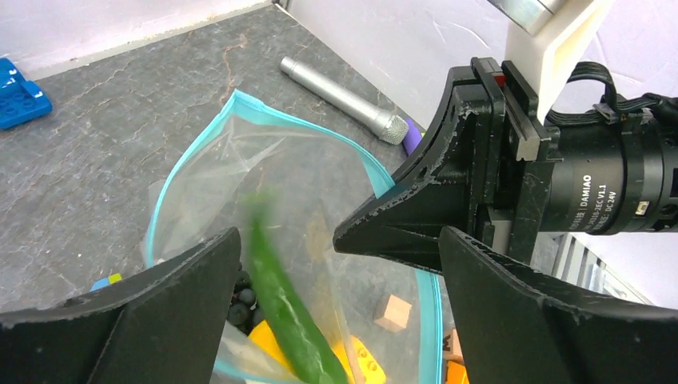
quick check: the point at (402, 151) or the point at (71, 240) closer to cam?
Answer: the point at (71, 240)
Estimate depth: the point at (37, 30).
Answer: around 404 millimetres
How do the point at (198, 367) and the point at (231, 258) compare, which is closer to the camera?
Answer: the point at (198, 367)
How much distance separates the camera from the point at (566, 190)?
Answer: around 144 millimetres
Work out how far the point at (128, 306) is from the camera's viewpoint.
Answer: around 71 millimetres
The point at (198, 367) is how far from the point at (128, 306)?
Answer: around 45 millimetres
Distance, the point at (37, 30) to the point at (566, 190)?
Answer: around 557 millimetres
